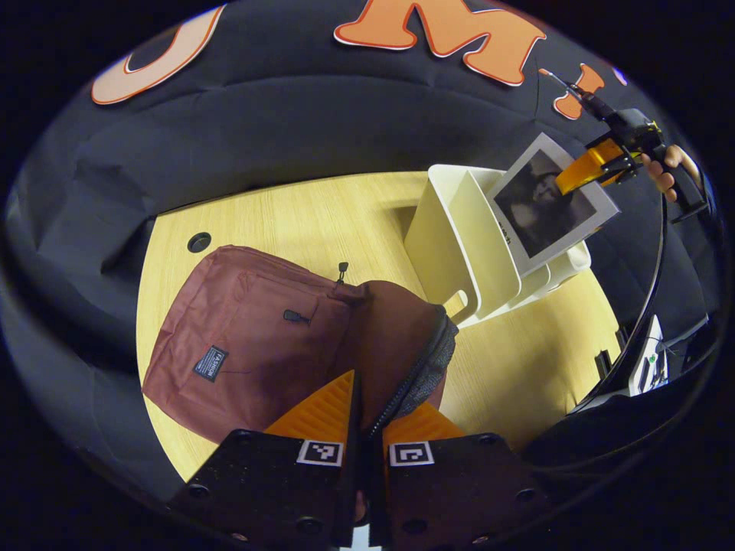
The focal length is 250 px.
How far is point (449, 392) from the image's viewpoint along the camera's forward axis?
1.127 feet

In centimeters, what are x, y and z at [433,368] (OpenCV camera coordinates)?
(3.1, 4.8, 10.2)

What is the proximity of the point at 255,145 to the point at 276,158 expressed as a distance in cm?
6.2

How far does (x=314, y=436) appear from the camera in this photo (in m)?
0.07

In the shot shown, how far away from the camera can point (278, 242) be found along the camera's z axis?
1.473ft

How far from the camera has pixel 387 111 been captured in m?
0.35

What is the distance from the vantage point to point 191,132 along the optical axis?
257 mm

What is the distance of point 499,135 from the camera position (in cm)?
45.1

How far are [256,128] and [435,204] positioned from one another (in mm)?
332

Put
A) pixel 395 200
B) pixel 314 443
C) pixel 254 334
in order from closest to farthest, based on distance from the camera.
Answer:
pixel 314 443, pixel 254 334, pixel 395 200

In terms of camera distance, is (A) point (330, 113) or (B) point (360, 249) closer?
(A) point (330, 113)

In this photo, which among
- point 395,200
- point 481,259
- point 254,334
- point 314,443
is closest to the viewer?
point 314,443

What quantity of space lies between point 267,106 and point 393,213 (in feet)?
1.19

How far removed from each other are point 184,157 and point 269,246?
27.0 cm

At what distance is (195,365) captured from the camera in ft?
0.79

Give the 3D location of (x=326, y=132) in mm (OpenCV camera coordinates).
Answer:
(-72, -300, 374)

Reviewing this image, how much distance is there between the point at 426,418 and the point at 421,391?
0.58 inches

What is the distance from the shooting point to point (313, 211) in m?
0.50

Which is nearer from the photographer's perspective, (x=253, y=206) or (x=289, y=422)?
(x=289, y=422)

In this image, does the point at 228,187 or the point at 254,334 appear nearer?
the point at 254,334

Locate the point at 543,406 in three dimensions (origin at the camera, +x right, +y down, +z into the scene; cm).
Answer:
(37.1, 30.4, 33.7)

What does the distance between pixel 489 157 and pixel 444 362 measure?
0.68 metres

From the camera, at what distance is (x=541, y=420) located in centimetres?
32.1
